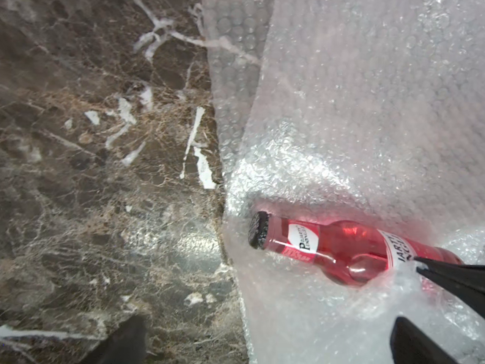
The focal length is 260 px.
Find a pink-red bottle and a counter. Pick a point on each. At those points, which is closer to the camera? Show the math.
Pink-red bottle: at (337, 249), depth: about 20.4 cm
Counter: at (29, 155), depth: about 17.9 cm
Compare the depths: 17.9 < 20.4
Answer: counter
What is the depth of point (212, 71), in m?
0.195
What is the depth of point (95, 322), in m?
0.214
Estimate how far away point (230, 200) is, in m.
0.219
